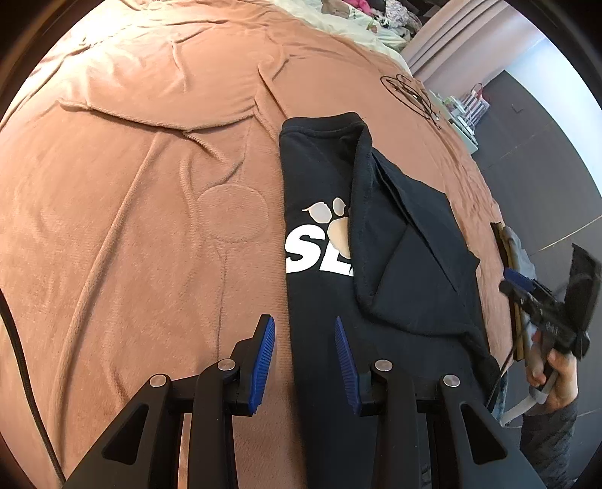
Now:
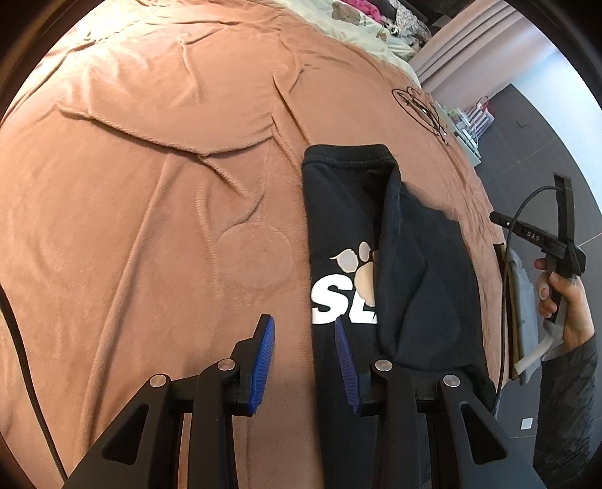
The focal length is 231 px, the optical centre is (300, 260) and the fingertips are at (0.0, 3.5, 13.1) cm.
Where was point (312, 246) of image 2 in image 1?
[287, 204]
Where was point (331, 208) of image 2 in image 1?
[305, 169]
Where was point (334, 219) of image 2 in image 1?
[307, 178]
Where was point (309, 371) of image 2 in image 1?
[283, 323]
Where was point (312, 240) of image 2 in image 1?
[287, 199]
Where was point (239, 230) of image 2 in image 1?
[218, 190]
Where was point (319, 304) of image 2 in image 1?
[292, 253]
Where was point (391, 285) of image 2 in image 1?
[367, 240]
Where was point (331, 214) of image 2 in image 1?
[304, 174]
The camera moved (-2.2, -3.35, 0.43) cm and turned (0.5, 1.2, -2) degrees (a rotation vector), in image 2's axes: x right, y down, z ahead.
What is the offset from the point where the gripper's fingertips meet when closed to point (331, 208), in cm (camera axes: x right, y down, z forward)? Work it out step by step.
Match in image 1: (305, 169)
Lens distortion: too large to triangulate
Depth ≈ 18.1 cm
Right of the camera = (x - centre x) · depth / focal length = (331 - 300) · 18.1 / 231 = 2.4 cm
Down from the camera = (y - centre y) · depth / focal length = (208 - 260) · 18.1 / 231 = -4.1 cm
Offset = (right, down, depth) - fingertips = (2.4, -4.1, 18.1) - (0.0, 3.5, 13.1) = (2.4, -7.6, 5.0) cm
Between the fingers? no
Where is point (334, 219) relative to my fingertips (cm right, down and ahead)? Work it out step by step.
Match in image 1: (307, 178)
Lens distortion: too large to triangulate
Depth ≈ 17.7 cm
Right of the camera = (x - centre x) · depth / focal length = (334 - 300) · 17.7 / 231 = 2.6 cm
Down from the camera = (y - centre y) · depth / focal length = (219 - 260) · 17.7 / 231 = -3.1 cm
Offset = (right, down, depth) - fingertips = (2.6, -3.1, 17.7) - (0.0, 3.5, 13.1) = (2.6, -6.6, 4.6) cm
Between the fingers? no
